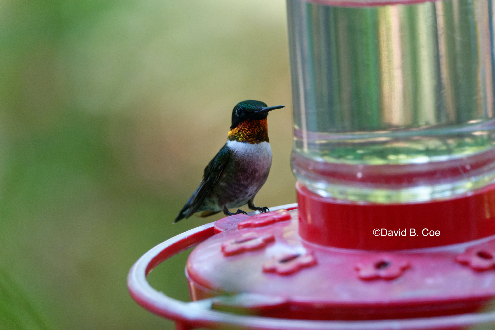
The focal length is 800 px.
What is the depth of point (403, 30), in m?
0.259
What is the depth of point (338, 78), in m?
0.263
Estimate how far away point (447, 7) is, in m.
0.262
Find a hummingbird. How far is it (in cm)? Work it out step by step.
Location: (236, 165)
Endpoints: (207, 215), (267, 106)
Size in the image = √((267 - 207)² + (215 - 106)²) = 124 px
Real size ≈ 6.6 cm
Distance from the camera = focal length × real size / size in the image = 800 × 6.6 / 124 = 42.6 cm
